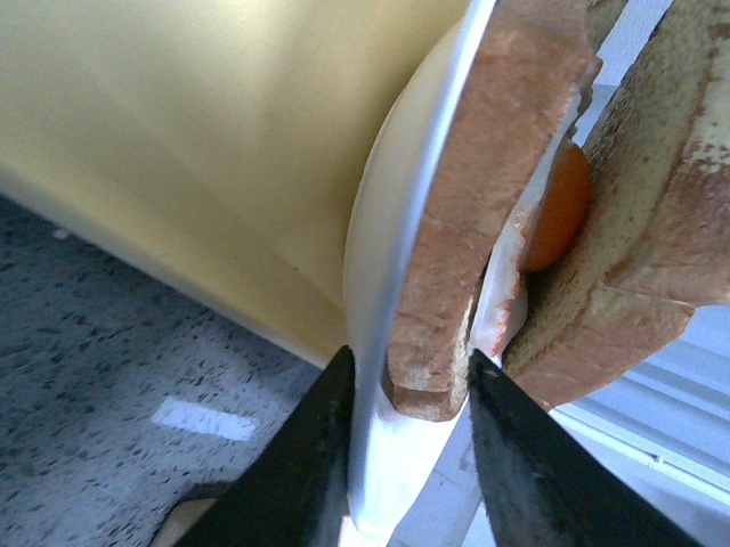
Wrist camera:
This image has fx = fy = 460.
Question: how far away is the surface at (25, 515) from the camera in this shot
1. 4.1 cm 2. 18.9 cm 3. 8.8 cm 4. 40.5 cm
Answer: 3. 8.8 cm

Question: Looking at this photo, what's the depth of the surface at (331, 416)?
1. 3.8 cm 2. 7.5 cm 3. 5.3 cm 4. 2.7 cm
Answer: 2. 7.5 cm

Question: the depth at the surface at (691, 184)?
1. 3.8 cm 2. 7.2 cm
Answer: 2. 7.2 cm

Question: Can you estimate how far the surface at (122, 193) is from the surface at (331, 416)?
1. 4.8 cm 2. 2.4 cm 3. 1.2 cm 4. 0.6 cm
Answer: 1. 4.8 cm

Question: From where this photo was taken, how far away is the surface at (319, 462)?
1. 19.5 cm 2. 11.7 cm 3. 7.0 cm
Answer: 3. 7.0 cm

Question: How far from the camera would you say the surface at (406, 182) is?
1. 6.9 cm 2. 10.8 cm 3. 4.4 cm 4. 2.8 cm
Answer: 1. 6.9 cm

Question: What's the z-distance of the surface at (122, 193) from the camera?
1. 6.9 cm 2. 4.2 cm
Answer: 1. 6.9 cm

